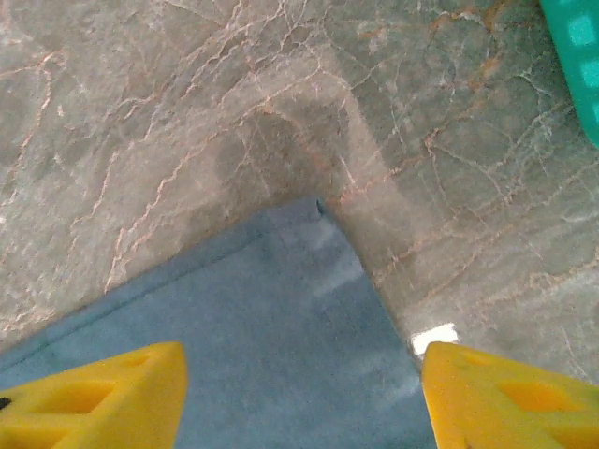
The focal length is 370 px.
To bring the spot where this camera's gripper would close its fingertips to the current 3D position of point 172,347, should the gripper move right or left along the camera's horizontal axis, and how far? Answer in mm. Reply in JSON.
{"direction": "left", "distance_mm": 31}

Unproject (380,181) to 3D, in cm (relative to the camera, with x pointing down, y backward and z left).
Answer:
(-1.2, -11.2, -2.4)

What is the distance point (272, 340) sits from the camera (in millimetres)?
123

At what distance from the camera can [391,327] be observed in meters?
0.123

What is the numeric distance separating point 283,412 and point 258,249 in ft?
0.201

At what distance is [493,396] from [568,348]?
85 mm

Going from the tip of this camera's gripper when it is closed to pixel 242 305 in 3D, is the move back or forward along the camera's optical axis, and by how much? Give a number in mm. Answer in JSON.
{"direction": "forward", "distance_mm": 27}

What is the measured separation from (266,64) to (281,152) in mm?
25

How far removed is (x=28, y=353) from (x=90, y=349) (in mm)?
21

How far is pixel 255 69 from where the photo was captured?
0.343ft

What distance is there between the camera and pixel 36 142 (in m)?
0.108

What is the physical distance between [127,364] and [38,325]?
0.217 ft

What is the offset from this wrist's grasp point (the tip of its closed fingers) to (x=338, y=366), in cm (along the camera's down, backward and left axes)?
(1.5, -3.3, -1.2)

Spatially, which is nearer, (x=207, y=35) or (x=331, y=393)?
(x=207, y=35)

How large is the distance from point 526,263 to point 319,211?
0.231ft

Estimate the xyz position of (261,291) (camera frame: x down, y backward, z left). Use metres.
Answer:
(0.023, -0.119, 0.014)

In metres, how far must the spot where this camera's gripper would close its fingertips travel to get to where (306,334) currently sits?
0.030

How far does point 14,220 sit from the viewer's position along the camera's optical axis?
0.371 feet

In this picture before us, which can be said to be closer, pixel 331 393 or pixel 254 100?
pixel 254 100

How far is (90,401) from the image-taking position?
0.072 metres

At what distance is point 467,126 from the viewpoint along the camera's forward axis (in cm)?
10.9

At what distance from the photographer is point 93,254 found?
0.116 meters

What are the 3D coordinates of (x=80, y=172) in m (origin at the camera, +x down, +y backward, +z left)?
(-0.015, -0.110, 0.068)

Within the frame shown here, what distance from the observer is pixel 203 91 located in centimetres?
10.6
